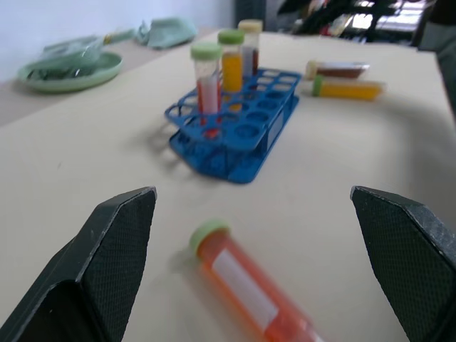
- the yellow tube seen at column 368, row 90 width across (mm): 31
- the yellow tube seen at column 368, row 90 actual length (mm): 113
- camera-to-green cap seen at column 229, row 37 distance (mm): 345
